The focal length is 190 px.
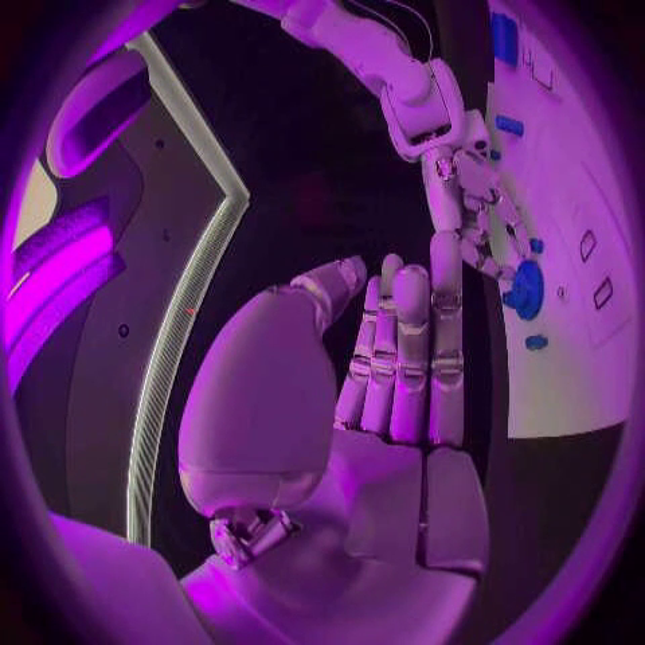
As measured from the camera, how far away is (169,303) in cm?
113.5

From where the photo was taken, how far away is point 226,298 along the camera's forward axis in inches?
47.34

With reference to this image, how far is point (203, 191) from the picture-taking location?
4.763 feet

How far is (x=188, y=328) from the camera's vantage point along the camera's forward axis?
48.58 inches

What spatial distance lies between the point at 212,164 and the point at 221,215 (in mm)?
579

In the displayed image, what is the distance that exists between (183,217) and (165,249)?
0.320 m

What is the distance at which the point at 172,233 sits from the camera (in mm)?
1167

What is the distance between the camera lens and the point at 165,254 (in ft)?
3.642

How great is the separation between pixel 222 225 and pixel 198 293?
630 millimetres

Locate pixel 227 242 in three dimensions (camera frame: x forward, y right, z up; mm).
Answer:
(1583, -962, 616)

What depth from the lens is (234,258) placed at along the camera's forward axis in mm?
1367

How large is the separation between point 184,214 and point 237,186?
71.8 cm

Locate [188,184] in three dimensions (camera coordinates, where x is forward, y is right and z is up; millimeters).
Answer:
(1290, -1328, 1057)

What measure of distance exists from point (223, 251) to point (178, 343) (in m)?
0.795

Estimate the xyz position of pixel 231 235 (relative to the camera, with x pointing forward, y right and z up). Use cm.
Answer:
(161.0, -93.7, 67.9)

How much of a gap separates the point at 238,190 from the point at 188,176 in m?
0.588

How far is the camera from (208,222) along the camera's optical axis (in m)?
1.504

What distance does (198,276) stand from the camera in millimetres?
1334
